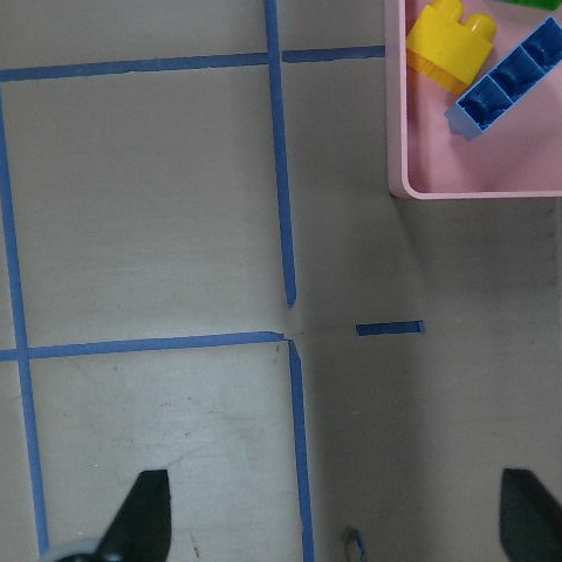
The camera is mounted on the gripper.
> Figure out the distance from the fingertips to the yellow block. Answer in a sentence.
That's about 37.9 centimeters.
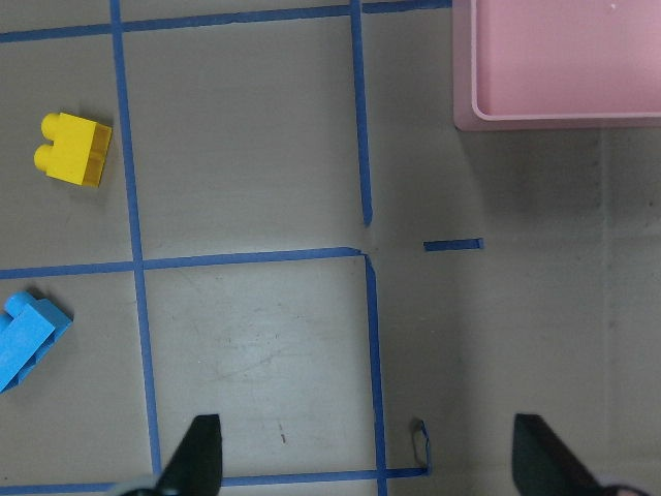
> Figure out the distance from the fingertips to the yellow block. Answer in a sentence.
That's about 42.1 centimeters.
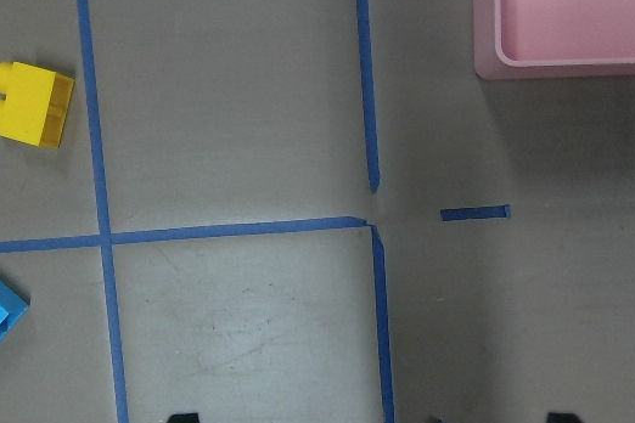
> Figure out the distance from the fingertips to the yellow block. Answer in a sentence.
That's about 42.2 centimeters.
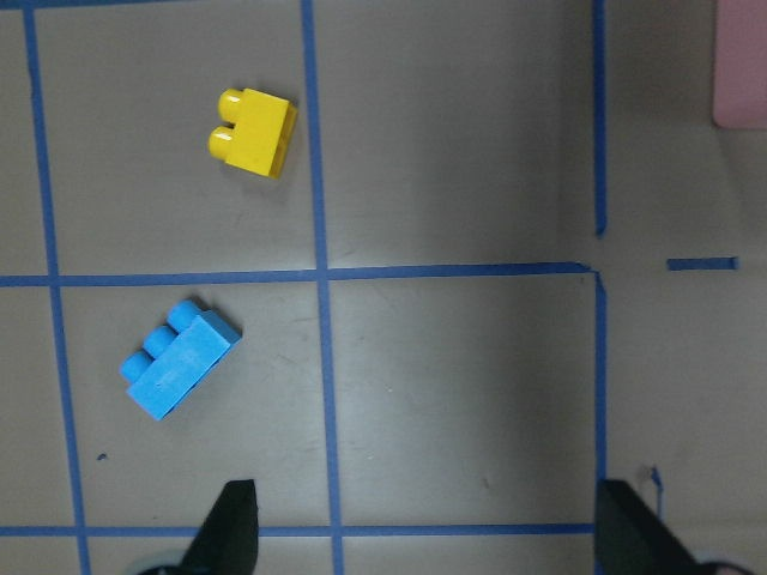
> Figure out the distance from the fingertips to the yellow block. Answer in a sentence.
That's about 35.7 centimeters.
